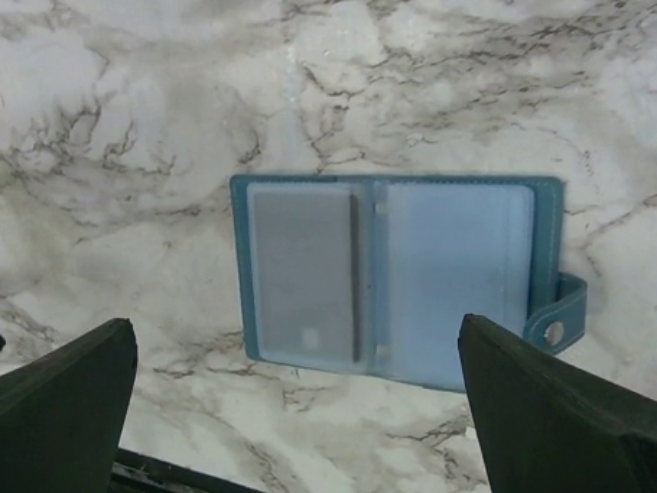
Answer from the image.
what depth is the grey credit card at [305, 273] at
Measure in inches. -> About 11.1 inches
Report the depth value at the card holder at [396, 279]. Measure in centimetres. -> About 26.6 centimetres
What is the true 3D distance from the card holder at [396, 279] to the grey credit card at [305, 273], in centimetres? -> About 4.6 centimetres
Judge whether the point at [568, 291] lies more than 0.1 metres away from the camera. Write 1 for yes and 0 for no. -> 1
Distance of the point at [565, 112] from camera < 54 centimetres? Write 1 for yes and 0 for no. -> 1
